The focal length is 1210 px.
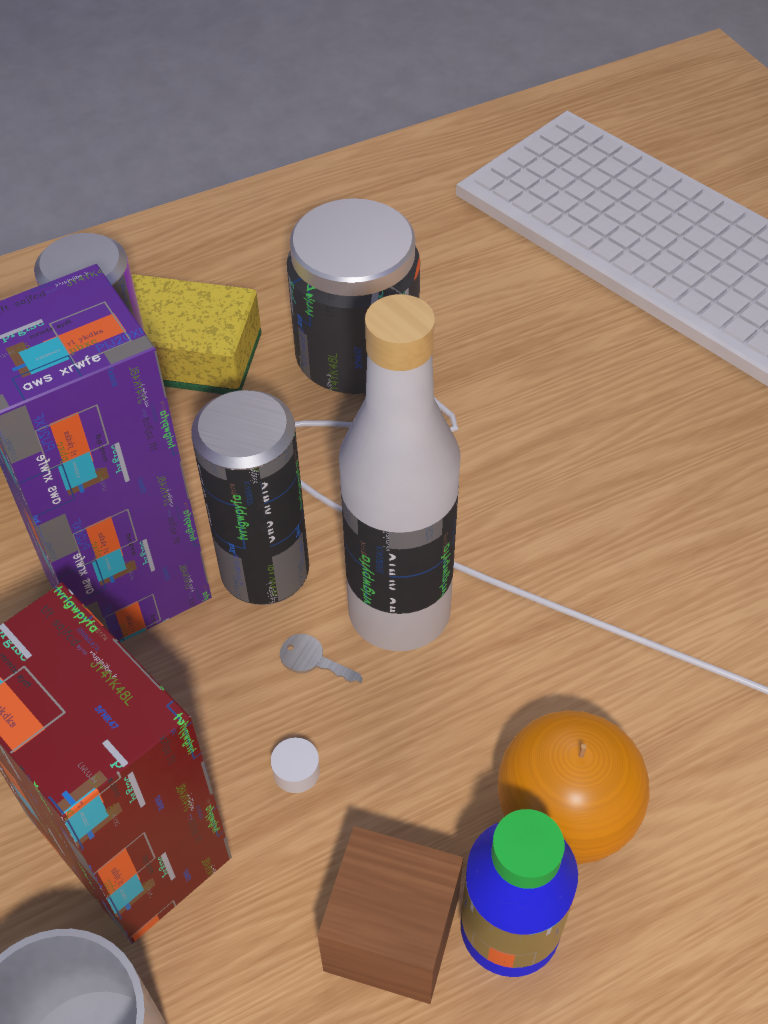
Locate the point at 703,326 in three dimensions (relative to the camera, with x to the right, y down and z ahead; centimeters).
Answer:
(21.7, -12.6, 82.5)

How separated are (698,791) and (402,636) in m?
0.178

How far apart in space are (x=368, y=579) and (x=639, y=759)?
16.5 cm

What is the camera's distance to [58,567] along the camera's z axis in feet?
2.031

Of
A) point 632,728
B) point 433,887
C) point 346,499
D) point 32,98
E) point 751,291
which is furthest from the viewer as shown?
point 32,98

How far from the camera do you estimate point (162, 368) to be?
0.800 metres

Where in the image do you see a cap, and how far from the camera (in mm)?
[295, 765], 634 mm

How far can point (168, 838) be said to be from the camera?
550mm

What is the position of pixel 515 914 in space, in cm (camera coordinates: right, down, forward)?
(5.6, 17.3, 52.1)

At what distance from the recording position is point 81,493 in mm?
589

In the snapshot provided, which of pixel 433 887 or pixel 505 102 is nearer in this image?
pixel 433 887

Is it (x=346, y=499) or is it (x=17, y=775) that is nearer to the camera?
(x=17, y=775)

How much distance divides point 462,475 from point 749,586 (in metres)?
0.186

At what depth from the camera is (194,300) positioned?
807mm

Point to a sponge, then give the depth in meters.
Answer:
[200, 331], 0.789 meters

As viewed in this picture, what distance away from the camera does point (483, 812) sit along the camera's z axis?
0.633 metres

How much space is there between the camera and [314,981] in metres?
0.582

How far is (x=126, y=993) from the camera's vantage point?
570 mm

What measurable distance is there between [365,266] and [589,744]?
0.320m
